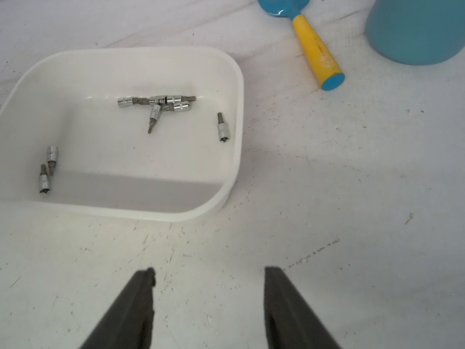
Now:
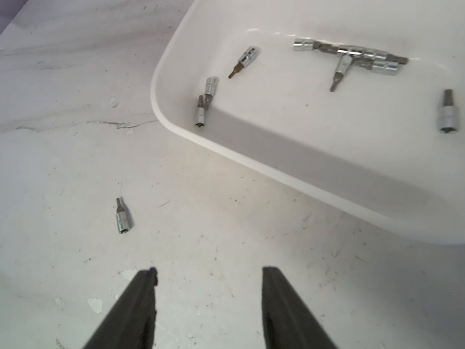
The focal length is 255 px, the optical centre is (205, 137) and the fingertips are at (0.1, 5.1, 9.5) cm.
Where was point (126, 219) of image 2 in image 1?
out of view
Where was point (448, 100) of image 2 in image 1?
[220, 119]
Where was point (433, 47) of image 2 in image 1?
[205, 87]
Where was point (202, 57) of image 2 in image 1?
[38, 130]
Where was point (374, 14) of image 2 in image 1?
[161, 73]
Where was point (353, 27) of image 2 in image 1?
[157, 82]
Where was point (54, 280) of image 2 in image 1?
out of view
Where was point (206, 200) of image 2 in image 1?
[59, 260]
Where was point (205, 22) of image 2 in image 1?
[33, 101]
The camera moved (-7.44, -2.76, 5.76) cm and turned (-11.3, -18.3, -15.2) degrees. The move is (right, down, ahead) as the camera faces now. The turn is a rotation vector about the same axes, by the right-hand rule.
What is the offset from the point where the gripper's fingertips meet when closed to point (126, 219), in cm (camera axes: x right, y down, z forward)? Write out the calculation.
In image 1: out of view, so can't triangulate
Depth ≈ 25.6 cm
Right of the camera ≈ -7.9 cm
Down from the camera ≈ 7.7 cm
From the fingertips = (right, down, depth) - fingertips = (-7.9, 7.7, 25.6) - (0.1, 5.1, 9.5) = (-8.0, 2.6, 16.1) cm
Between the fingers? no
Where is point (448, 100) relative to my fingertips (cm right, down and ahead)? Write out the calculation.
In image 1: (220, 119)
Lens distortion: small
Without the rotation = (220, 119) rotated by (11.3, 18.3, 15.2) degrees = (320, 81)
Parallax in x = 320 - 448 = -128 px
Pixels from centre = 320 - 205 = 115 px
Depth = (focal length × move right - pixels from centre × move ahead) / parallax = (255 × (-7.44) - 115 × 5.76) / (-128) = (-1897.2 - 662.4) / (-128) = -2559.6 / (-128) = 20.0 cm
Right of the camera ≈ 19.2 cm
Down from the camera ≈ -2.7 cm
From the fingertips = (right, down, depth) - fingertips = (19.2, -2.7, 20.0) - (0.1, 5.1, 9.5) = (19.1, -7.8, 10.5) cm
Between the fingers? no
